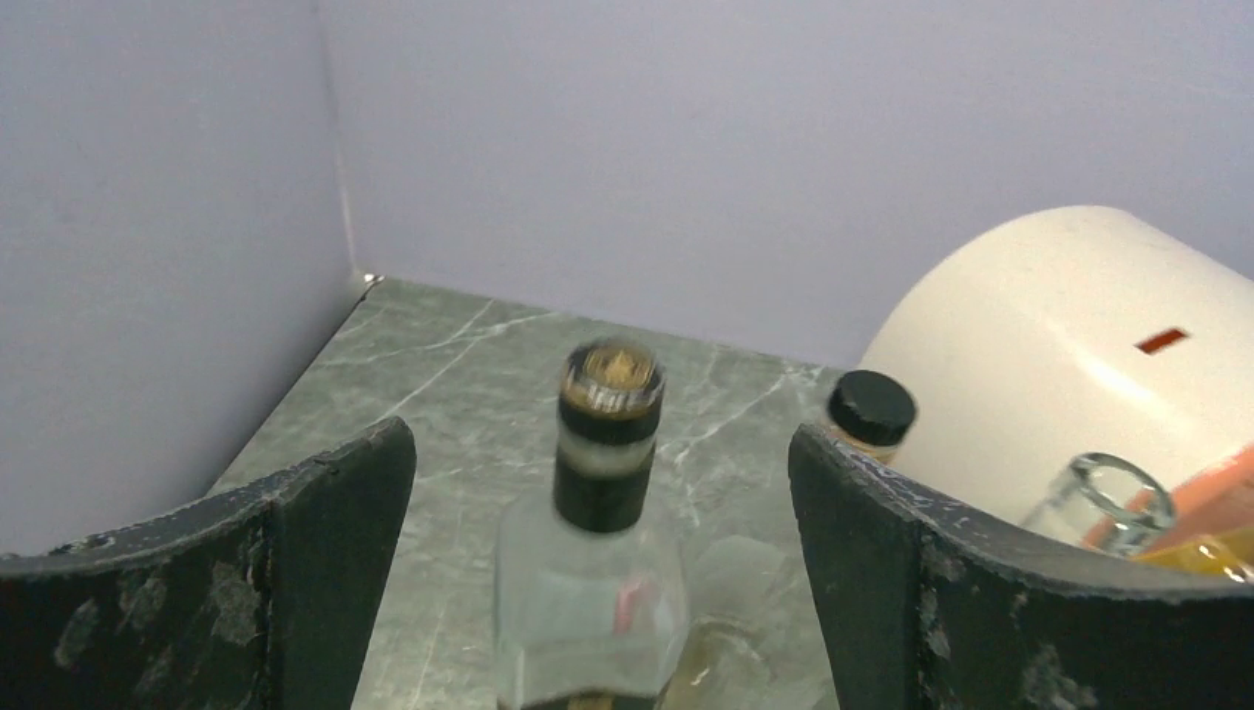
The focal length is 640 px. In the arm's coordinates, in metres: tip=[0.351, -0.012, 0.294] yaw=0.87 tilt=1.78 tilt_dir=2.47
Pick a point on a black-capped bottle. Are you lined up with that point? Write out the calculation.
Black-capped bottle: at (589, 613)
Where the gripper would land if lowered straight down: (568, 626)
Gap right in the image ≈ 0.007 m
Gap up in the image ≈ 0.003 m
Image right, in the arm's axes = (cos(yaw), sin(yaw)) = (cos(0.87), sin(0.87)) = (0.645, 0.764)
Image up, in the arm's axes = (-sin(yaw), cos(yaw)) = (-0.764, 0.645)
Move = gap right × image right + gap up × image up = 0.007 × (0.645, 0.764) + 0.003 × (-0.764, 0.645) = (0.002, 0.007) m
Target = tip + move = (0.351, -0.012) + (0.002, 0.007) = (0.353, -0.005) m
Distance to move = √(0.002² + 0.007²) = 0.007 m
Lined up (within 0.02 m)? 0.007 < 0.02, so yes
